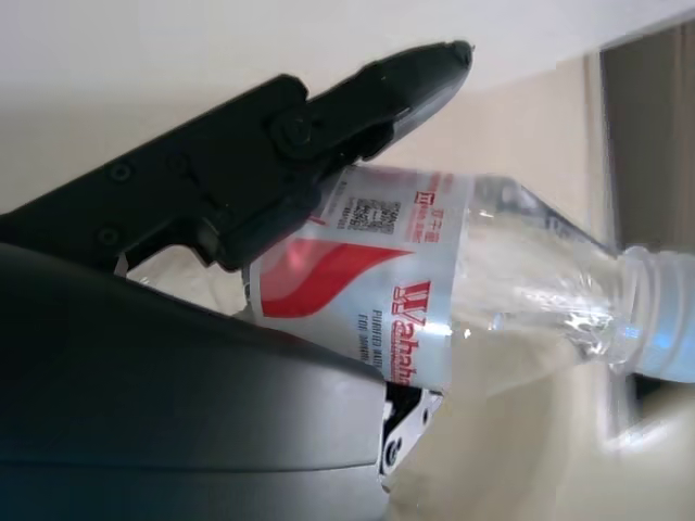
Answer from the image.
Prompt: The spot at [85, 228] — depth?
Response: ~6.8 centimetres.

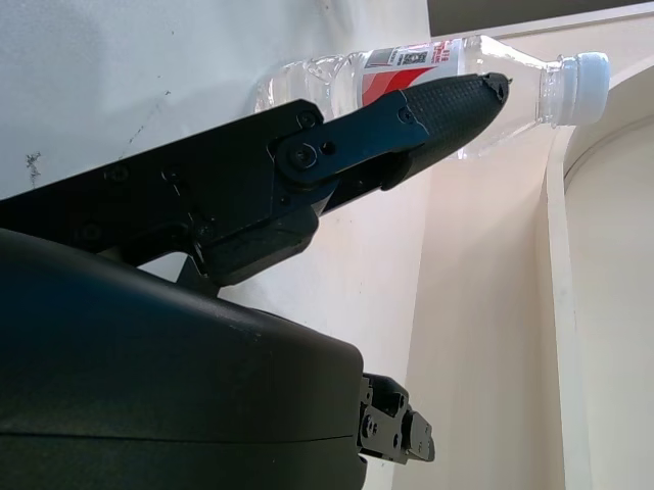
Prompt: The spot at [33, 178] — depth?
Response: ~11.5 centimetres.

